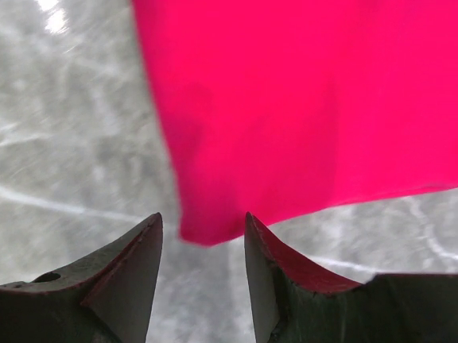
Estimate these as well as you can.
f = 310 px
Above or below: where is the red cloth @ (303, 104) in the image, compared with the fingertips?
above
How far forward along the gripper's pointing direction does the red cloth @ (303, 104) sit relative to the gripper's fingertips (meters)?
around 0.064 m
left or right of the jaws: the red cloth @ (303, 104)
right
